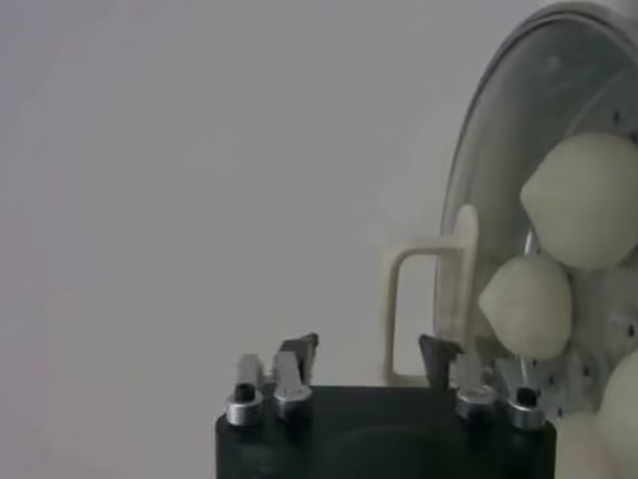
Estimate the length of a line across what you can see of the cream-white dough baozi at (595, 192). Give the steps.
True size ≈ 7.1 cm
Edge pixels: (550, 254), (633, 143)
Size in pixels = √((633 - 550)² + (254 - 143)²) = 139 px
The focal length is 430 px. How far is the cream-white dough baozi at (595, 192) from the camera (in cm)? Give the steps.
Depth = focal length × true size / size in pixels = 430 × 7.1 / 139 = 22.0 cm
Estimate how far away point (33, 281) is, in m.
0.52
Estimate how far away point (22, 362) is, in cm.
53.9
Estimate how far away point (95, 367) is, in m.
0.55
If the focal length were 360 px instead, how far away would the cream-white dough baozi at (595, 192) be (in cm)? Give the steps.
Depth = focal length × true size / size in pixels = 360 × 7.1 / 139 = 18.4 cm
